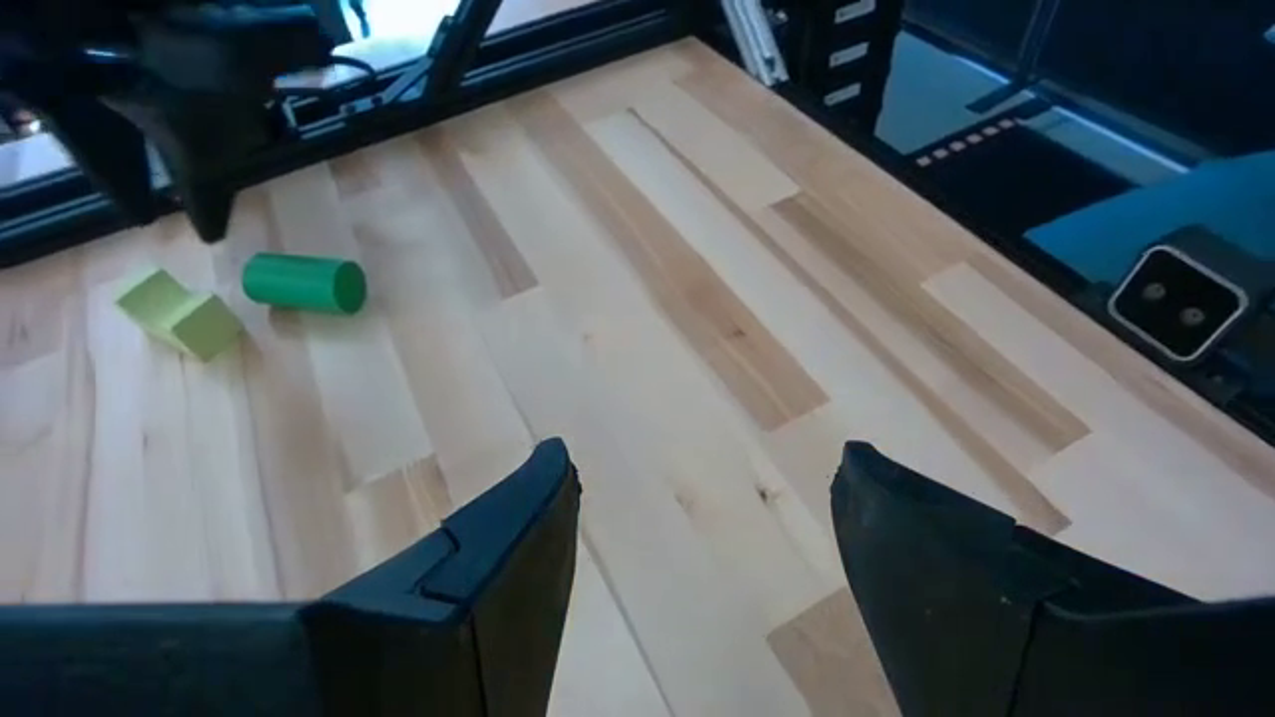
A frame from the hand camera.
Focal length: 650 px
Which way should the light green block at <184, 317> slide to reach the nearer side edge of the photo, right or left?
Left.

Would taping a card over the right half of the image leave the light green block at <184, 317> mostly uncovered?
Yes.

